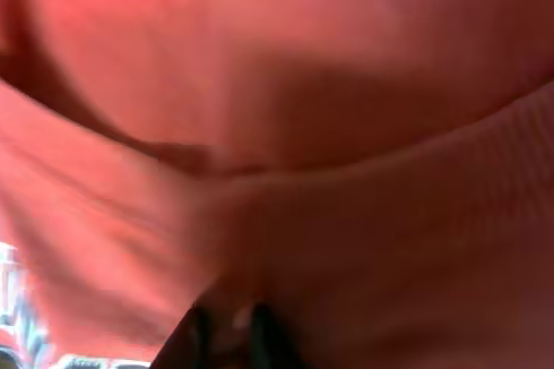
| lateral move to align with the red shirt located at (x=263, y=170) (cm) | 1 right |
| vertical aim offset for the red shirt located at (x=263, y=170), gripper frame (cm) | 3 up |
| the red shirt located at (x=263, y=170) forward separation from the fingertips along the tool axis (cm) | 4 |
